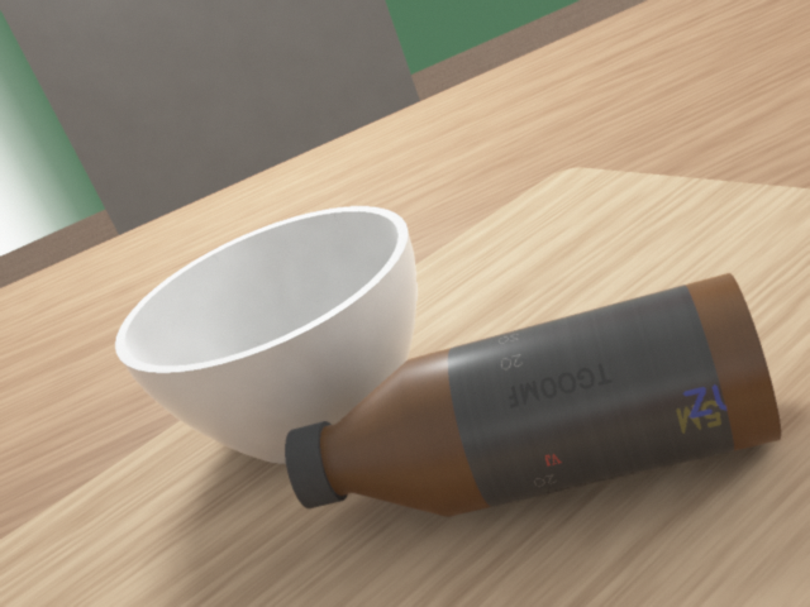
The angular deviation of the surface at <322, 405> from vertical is 24°.
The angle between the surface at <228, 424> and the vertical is 22°.
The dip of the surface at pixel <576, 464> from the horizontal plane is 79°.
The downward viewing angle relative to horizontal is 25°.
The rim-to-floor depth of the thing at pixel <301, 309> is 6.9 cm.
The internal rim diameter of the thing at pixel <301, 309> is 12.7 cm.
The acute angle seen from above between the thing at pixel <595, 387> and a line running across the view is 4°.
